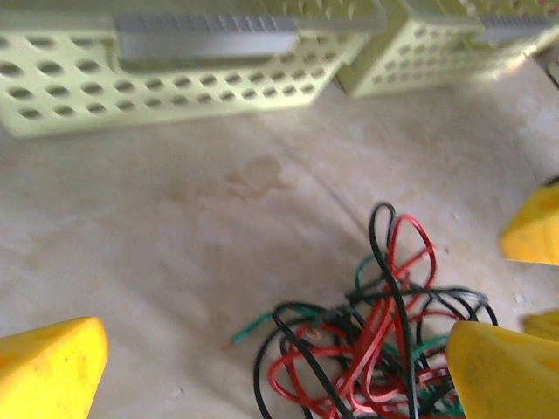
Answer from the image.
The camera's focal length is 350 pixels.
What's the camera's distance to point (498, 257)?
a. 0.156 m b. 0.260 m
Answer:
b. 0.260 m
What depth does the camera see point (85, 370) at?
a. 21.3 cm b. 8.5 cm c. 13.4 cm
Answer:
b. 8.5 cm
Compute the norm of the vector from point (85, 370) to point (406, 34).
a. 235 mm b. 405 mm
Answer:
a. 235 mm
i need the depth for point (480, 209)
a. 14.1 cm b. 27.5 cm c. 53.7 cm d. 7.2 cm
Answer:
b. 27.5 cm
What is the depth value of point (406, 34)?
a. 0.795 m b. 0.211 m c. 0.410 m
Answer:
b. 0.211 m
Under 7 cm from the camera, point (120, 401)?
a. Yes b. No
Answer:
b. No
